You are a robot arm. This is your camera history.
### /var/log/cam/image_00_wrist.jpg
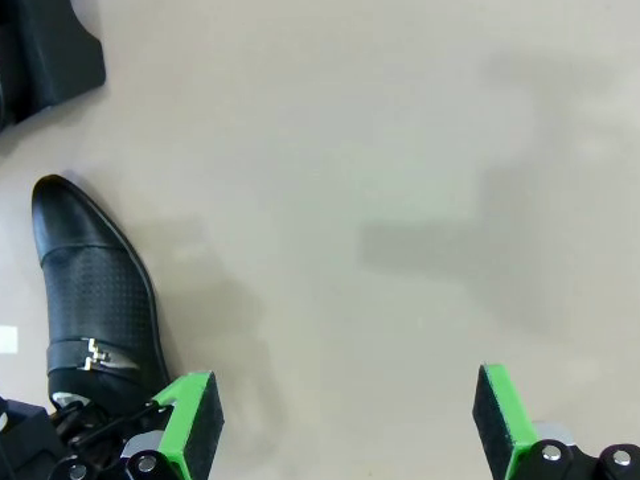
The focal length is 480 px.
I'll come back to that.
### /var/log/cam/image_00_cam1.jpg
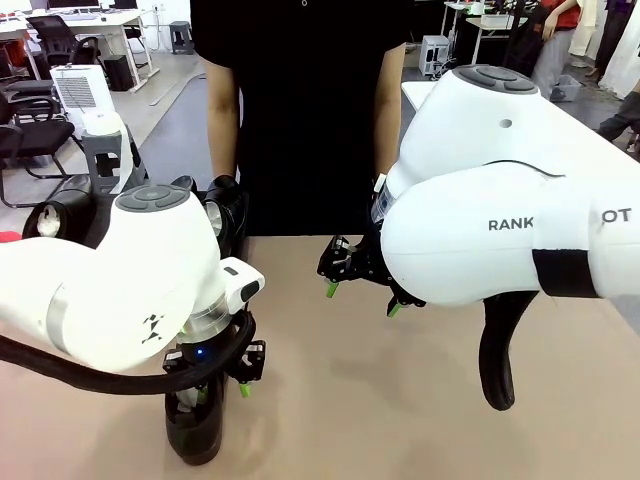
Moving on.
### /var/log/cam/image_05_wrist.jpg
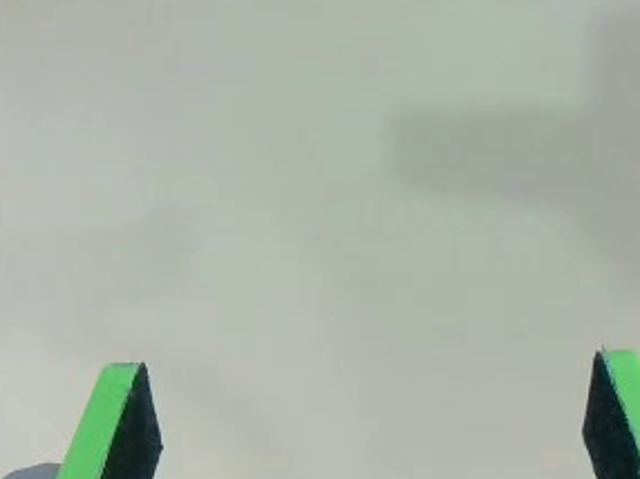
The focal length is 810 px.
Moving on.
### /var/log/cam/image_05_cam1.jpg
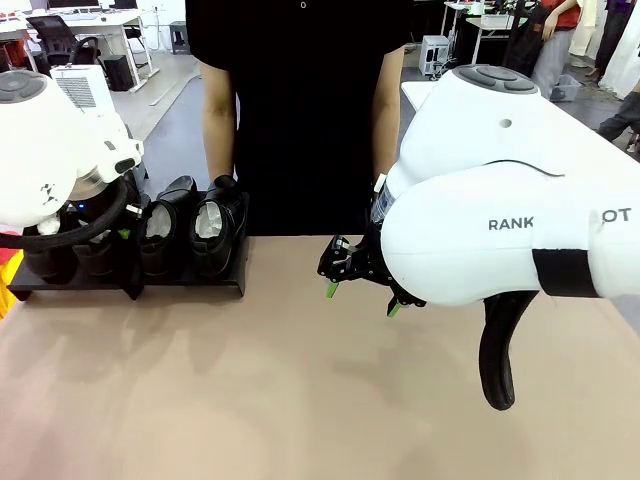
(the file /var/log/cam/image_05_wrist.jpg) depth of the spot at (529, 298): 31.7 cm
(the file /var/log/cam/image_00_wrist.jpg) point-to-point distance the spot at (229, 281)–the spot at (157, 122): 13.2 cm
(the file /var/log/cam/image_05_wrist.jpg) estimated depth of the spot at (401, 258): 32.8 cm
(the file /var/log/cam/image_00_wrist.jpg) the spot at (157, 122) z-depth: 34.2 cm
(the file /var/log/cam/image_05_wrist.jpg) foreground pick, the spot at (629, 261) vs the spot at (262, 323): the spot at (629, 261)
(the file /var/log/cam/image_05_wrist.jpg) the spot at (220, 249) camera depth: 35.4 cm
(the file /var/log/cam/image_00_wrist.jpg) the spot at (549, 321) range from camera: 28.6 cm
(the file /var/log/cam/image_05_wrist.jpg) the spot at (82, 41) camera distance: 34.1 cm
